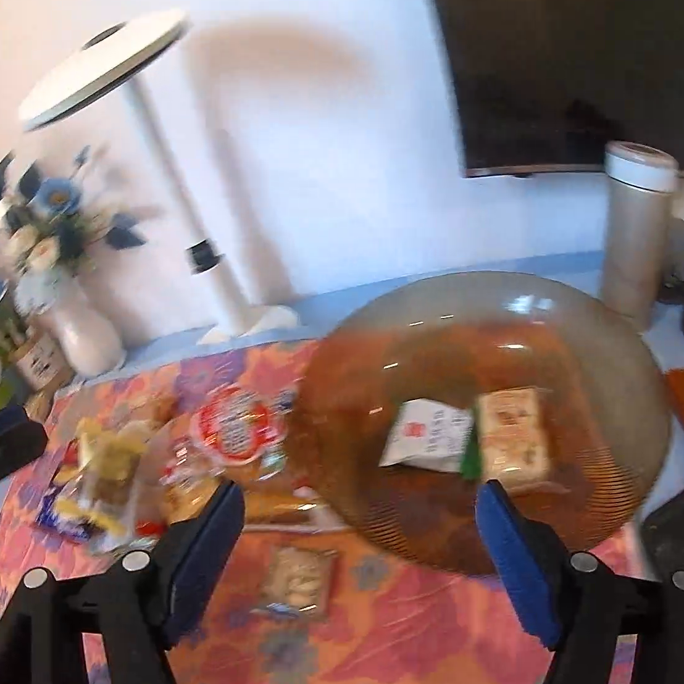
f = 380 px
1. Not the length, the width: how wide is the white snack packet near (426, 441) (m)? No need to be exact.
roughly 0.06 m
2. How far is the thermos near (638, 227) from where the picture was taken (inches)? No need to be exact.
Estimated at 10 in.
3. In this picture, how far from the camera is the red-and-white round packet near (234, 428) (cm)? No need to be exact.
Around 27 cm.
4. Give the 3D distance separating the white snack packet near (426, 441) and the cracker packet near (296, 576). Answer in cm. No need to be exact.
Just about 14 cm.
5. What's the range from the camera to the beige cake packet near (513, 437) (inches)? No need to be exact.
About 10 in.
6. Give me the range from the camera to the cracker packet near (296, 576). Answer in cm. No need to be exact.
26 cm or so.
